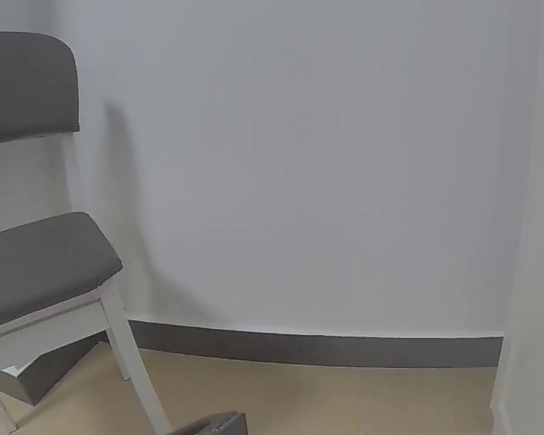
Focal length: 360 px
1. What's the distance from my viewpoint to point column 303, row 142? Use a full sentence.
The camera is separated from point column 303, row 142 by 703mm.
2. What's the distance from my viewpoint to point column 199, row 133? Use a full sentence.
The camera is separated from point column 199, row 133 by 772mm.
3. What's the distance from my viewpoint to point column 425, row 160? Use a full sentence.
The camera is separated from point column 425, row 160 by 632mm.
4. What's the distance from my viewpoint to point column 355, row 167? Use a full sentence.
The camera is separated from point column 355, row 167 by 683mm.
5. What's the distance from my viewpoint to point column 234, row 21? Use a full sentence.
The camera is separated from point column 234, row 21 by 678mm.
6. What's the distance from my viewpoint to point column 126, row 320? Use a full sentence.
The camera is separated from point column 126, row 320 by 502mm.
